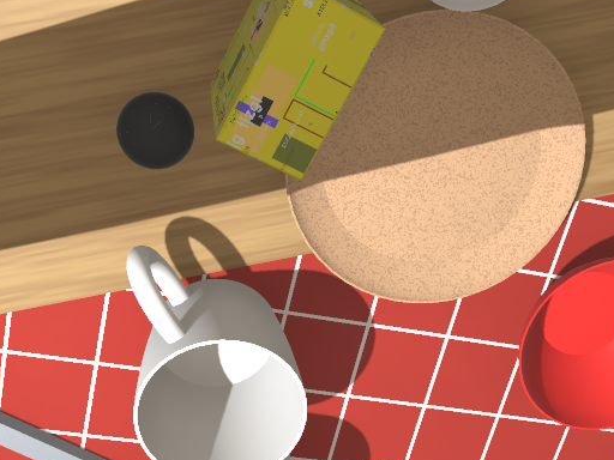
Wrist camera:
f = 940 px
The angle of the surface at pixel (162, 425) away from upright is 4°.
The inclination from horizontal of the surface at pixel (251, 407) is 84°.
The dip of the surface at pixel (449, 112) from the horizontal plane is 0°.
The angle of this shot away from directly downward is 24°.
